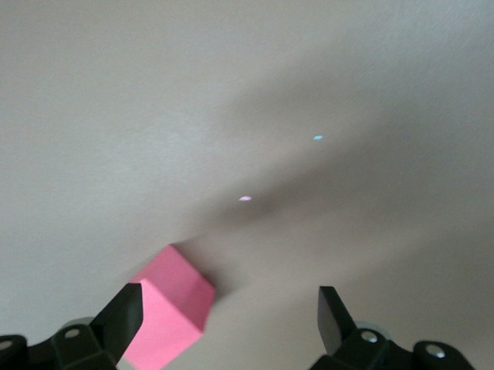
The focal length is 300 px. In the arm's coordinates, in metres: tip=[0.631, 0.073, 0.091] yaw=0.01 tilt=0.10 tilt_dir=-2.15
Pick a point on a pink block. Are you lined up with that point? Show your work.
Pink block: at (177, 294)
Spot straight below the gripper: (243, 240)
Error right in the picture ≈ -0.046 m
Error up in the picture ≈ -0.027 m
Picture right, in the arm's axes = (cos(yaw), sin(yaw)) = (cos(0.01), sin(0.01)) = (1.000, 0.010)
Picture up, in the arm's axes = (-sin(yaw), cos(yaw)) = (-0.010, 1.000)
Move = error right × picture right + error up × picture up = -0.046 × (1.000, 0.010) + (-0.027) × (-0.010, 1.000) = (-0.046, -0.027) m
New position = tip + move = (0.631, 0.073) + (-0.046, -0.027) = (0.585, 0.046) m
Length of the move = √((-0.046)² + (-0.027)²) = 0.053 m
Lined up (within 0.02 m)? 0.053 ≥ 0.02, so no
